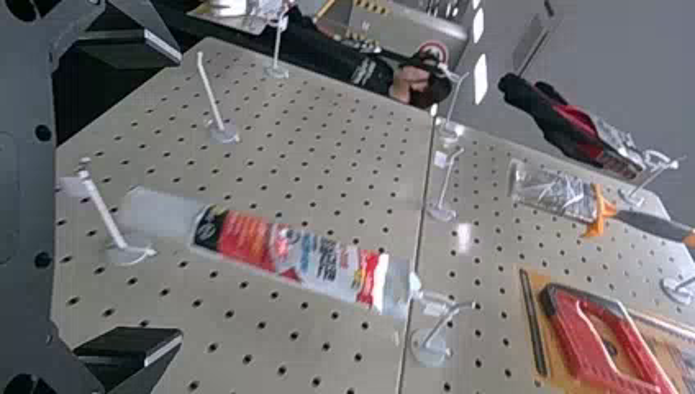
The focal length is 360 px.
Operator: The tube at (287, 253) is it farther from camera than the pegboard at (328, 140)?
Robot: No
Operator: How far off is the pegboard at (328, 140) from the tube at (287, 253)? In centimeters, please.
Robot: 26.6
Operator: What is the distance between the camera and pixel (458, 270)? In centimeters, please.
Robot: 38.9
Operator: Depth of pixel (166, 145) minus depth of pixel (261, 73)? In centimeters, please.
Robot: -14.2
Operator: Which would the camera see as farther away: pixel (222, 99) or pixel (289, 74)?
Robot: pixel (289, 74)
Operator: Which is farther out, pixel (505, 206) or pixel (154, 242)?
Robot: pixel (505, 206)
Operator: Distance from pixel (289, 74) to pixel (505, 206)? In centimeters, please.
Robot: 37.9
